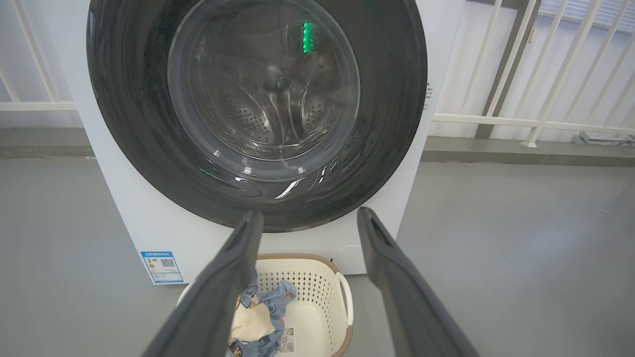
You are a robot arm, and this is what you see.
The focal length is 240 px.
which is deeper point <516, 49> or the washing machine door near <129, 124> point <516, 49>
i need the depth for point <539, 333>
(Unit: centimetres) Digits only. 51
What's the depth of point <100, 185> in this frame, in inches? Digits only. 35
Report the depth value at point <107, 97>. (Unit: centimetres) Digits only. 33
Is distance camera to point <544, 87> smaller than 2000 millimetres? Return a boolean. true
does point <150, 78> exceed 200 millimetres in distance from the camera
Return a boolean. true
